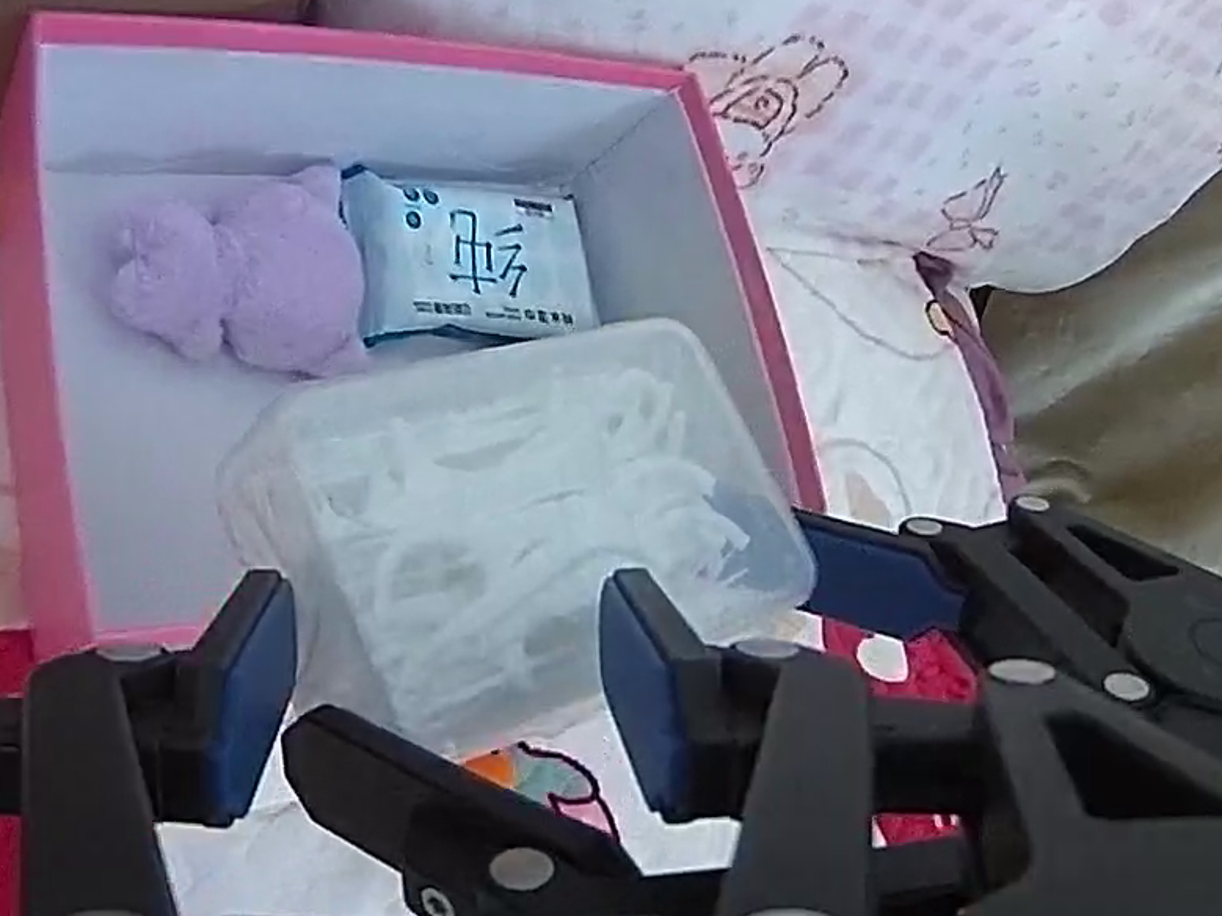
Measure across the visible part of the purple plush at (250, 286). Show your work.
Real size ≈ 9.8 cm
Endpoints: (119, 317), (359, 262)
Size in the image = √((359 − 119)² + (317 − 262)²) = 246 px
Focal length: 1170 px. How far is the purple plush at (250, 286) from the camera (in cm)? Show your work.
Distance from the camera = focal length × real size ÷ size in the image = 1170 × 9.8 ÷ 246 = 46.6 cm
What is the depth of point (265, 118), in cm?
45.3
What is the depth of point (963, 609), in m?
0.185
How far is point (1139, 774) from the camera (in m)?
0.075
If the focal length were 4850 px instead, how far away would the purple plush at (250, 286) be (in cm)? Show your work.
Distance from the camera = focal length × real size ÷ size in the image = 4850 × 9.8 ÷ 246 = 193.2 cm
